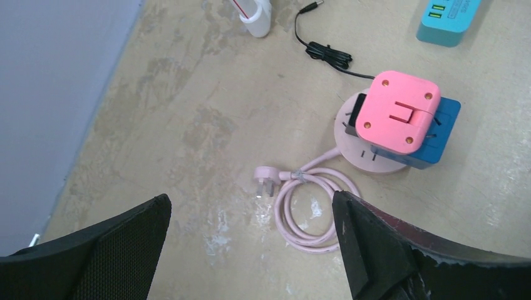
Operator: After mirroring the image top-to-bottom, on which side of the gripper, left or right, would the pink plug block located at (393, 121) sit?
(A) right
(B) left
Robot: A
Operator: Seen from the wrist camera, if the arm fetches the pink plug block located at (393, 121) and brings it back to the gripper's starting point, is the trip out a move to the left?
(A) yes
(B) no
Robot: B
